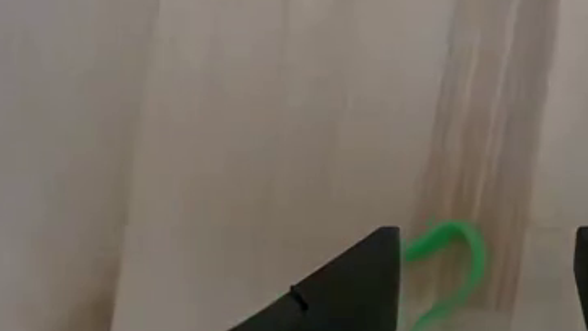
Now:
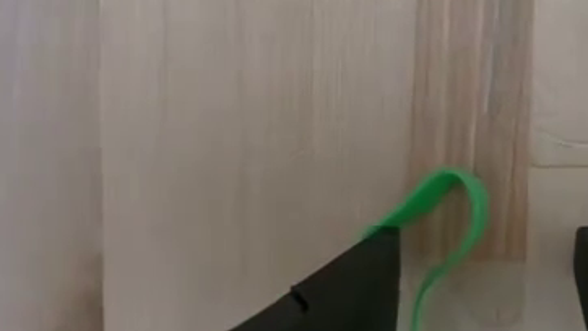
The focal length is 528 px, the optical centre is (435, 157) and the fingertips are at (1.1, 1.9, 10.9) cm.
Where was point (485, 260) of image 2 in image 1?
[477, 308]
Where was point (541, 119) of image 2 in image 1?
[542, 188]
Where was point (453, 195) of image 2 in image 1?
[454, 246]
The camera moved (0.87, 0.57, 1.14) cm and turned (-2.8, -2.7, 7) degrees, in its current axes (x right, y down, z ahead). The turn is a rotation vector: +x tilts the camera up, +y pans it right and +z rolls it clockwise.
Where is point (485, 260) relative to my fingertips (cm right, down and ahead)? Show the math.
Same point in image 1: (477, 308)
Lens distortion: small
Corrected for the turn = (477, 308) rotated by (2.8, 2.7, -7) degrees = (518, 274)
Disparity in x = 518 − 485 = 33 px
Pixels from centre = 518 − 435 = 83 px
Depth = (focal length × move right − pixels from centre × move ahead) ÷ disparity = (528 × 0.87 − 83 × 1.14) ÷ 33 = (459.36 − 94.62) ÷ 33 = 364.74 ÷ 33 = 11.1 cm
Right of the camera = (x − centre x) × depth ÷ focal length = (485 − 435) × 11.1 ÷ 528 = 1.1 cm
Down from the camera = (y − centre y) × depth ÷ focal length = (260 − 157) × 11.1 ÷ 528 = 2.2 cm
Offset = (right, down, depth) − fingertips = (1.1, 2.2, 11.1) − (1.1, 1.9, 10.9) = (0.0, 0.3, 0.2) cm
Between the fingers? yes
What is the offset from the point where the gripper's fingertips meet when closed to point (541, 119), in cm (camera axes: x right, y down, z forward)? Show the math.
Same point in image 1: (542, 188)
Lens distortion: small
Corrected for the turn = (542, 188) rotated by (2.8, 2.7, -7) degrees = (569, 147)
Disparity in x = 569 − 541 = 28 px
Pixels from centre = 569 − 435 = 134 px
Depth = (focal length × move right − pixels from centre × move ahead) ÷ disparity = (528 × 0.87 − 134 × 1.14) ÷ 28 = (459.36 − 152.76) ÷ 28 = 306.6 ÷ 28 = 11.0 cm
Right of the camera = (x − centre x) × depth ÷ focal length = (541 − 435) × 11.0 ÷ 528 = 2.2 cm
Down from the camera = (y − centre y) × depth ÷ focal length = (119 − 157) × 11.0 ÷ 528 = -0.8 cm
Offset = (right, down, depth) − fingertips = (2.2, -0.8, 11.0) − (1.1, 1.9, 10.9) = (1.1, -2.7, 0.1) cm
Between the fingers? no
